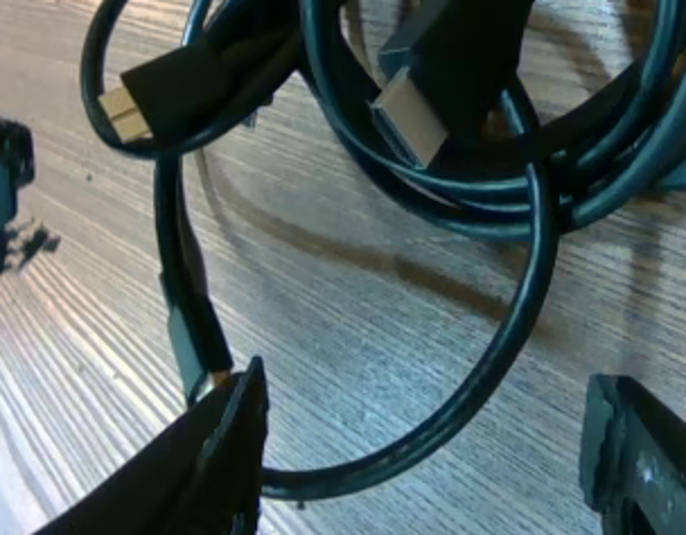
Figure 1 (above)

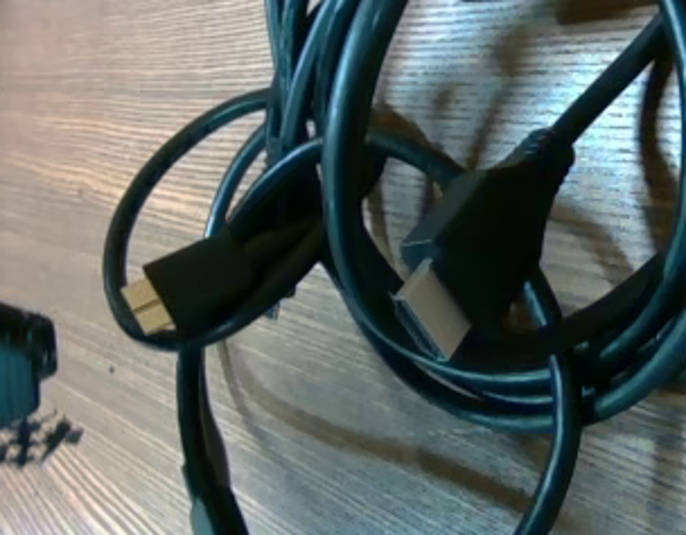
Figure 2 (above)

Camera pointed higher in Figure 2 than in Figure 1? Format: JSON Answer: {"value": "yes"}
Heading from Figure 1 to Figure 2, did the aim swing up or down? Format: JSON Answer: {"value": "up"}
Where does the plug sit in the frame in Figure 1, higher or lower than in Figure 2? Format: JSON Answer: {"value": "higher"}
